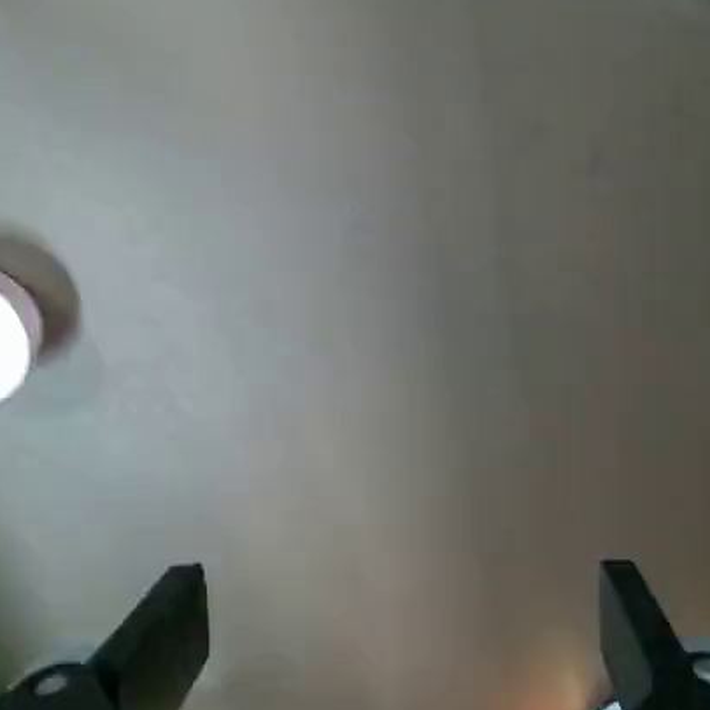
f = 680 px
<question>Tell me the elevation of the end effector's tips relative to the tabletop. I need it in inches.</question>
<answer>Approximately 16.3 in.</answer>
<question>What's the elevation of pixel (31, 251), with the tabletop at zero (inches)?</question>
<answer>Approximately 0.0 in.</answer>
